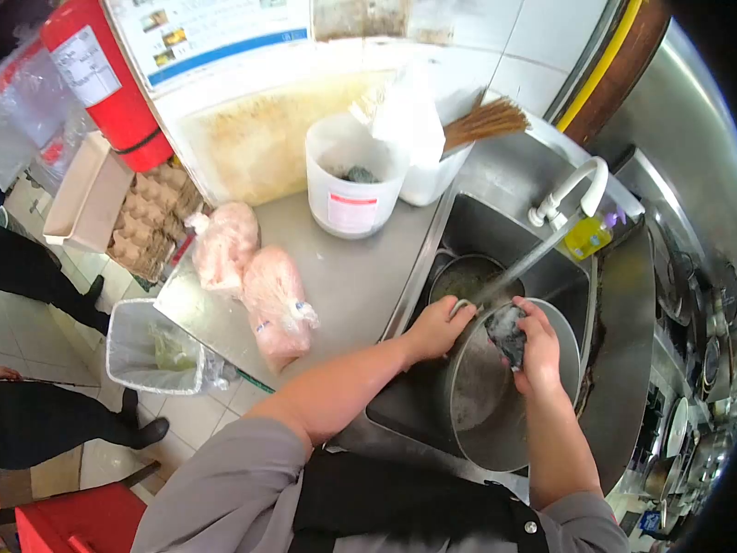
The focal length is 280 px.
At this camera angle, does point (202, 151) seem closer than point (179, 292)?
Yes

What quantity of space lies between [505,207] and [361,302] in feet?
1.54

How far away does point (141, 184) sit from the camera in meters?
0.46

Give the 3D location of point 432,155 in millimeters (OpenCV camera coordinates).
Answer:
(113, -203, 443)

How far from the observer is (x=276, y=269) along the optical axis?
0.39 meters

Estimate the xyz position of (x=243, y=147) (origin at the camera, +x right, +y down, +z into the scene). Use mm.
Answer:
(-185, -200, 371)

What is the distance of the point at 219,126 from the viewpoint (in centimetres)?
31.5

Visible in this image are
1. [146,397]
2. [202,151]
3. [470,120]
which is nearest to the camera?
[202,151]

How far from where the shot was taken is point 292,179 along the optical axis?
1.600 feet

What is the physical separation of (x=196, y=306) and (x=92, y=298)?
1.37 m

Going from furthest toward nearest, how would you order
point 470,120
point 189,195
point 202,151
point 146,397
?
point 146,397, point 189,195, point 470,120, point 202,151

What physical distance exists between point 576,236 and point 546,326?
0.43 metres

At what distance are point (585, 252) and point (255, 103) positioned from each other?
2.532ft

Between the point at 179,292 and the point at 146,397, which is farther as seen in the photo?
the point at 146,397

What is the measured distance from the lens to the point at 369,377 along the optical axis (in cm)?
36.6

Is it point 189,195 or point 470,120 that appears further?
point 189,195

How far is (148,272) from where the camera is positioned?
1.648ft

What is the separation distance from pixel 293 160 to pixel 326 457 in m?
0.49

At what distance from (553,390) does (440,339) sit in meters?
0.18

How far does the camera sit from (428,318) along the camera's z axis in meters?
0.42

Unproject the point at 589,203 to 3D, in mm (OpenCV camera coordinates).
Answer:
(337, -108, 319)

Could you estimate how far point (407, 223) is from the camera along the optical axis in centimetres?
55.2

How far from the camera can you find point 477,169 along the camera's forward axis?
61.8 centimetres
